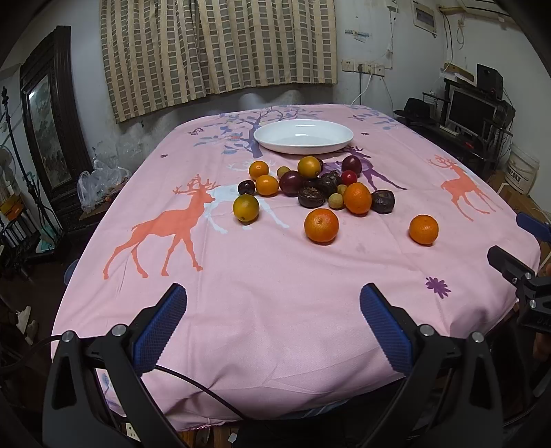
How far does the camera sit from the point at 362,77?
3.545 ft

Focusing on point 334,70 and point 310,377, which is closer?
point 310,377

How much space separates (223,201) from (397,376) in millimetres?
340

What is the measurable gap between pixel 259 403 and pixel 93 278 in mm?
290

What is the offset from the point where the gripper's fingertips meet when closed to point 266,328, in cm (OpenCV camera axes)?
(-0.5, 5.6, 4.4)

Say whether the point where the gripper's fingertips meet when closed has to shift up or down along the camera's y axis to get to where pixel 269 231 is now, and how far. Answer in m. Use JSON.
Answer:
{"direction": "up", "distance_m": 0.029}

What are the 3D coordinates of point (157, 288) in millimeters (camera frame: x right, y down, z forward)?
(-141, 74, 224)

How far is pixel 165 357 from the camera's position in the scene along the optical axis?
0.154 m

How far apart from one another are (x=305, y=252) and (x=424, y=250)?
0.533 feet

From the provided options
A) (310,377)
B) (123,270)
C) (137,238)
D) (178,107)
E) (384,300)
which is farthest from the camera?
(178,107)

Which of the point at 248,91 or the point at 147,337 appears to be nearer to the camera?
the point at 147,337

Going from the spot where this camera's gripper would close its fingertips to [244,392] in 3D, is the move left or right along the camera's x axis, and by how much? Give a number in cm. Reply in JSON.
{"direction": "left", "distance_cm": 2.3}

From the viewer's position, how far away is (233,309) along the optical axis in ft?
0.645

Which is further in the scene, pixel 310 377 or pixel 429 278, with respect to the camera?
pixel 429 278

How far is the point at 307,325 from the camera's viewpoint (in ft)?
0.564

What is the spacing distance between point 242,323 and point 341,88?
4.825ft

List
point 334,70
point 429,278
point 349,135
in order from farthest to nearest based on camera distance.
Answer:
point 334,70 → point 349,135 → point 429,278

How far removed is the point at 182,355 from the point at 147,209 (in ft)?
0.943

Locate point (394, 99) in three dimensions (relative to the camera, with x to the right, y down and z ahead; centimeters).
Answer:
(89.6, -94.0, 116.7)

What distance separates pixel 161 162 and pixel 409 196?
1.898 feet

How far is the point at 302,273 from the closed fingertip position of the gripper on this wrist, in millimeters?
102

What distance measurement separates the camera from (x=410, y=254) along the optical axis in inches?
8.94

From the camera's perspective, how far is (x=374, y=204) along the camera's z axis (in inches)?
11.45

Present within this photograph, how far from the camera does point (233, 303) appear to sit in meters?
0.203

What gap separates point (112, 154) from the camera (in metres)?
1.008

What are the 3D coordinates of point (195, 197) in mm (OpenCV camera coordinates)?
(-138, -53, 360)

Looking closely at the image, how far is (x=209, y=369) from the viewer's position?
0.479 ft
